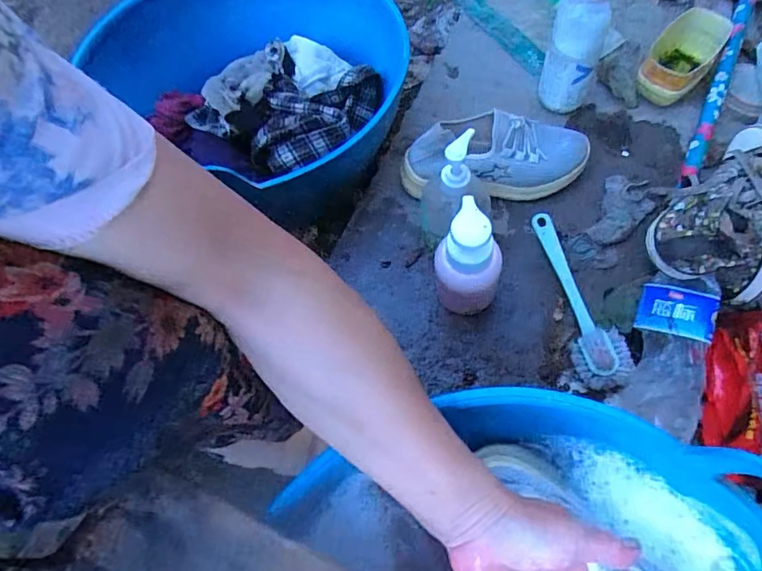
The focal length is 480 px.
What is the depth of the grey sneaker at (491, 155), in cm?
58.3
